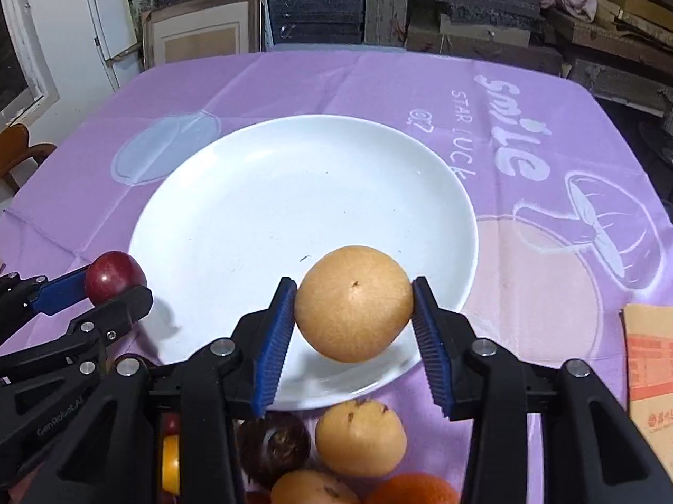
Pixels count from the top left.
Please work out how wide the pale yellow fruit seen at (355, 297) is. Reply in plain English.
From the image, the width of the pale yellow fruit seen at (355, 297) is estimated at 1.7 inches.
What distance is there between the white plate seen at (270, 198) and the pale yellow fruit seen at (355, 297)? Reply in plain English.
From the white plate seen at (270, 198) to the pale yellow fruit seen at (355, 297) it is 7.5 inches.
